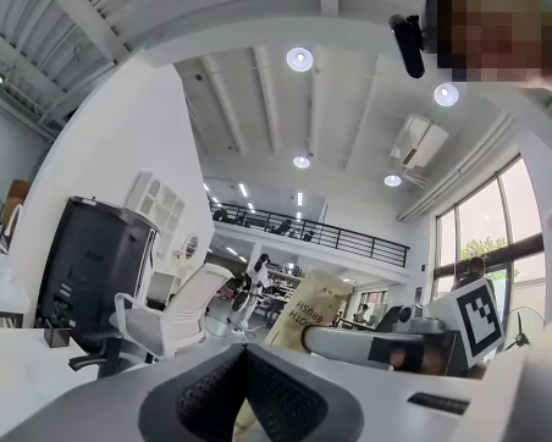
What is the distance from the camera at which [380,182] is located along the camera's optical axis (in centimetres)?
656.6

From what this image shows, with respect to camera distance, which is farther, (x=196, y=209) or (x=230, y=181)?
(x=230, y=181)

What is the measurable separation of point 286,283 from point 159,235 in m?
5.04

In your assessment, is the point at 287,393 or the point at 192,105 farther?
the point at 192,105

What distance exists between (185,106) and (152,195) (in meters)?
1.78

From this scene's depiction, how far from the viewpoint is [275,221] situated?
6865mm

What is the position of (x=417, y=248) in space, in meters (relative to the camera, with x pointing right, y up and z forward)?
(4.577, -0.714, 5.352)

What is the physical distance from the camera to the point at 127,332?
0.63 m

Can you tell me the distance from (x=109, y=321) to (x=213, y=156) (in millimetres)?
7664

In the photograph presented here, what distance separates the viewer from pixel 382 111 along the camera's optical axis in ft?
14.92

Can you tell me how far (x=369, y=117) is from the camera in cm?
485.2

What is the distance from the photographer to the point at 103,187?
1.60m

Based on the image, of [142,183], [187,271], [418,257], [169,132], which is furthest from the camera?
[418,257]

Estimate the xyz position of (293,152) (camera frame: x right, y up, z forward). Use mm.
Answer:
(695, 2608, 7003)

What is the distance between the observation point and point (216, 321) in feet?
9.57

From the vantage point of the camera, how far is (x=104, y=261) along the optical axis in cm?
76.7

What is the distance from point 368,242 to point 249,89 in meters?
6.05
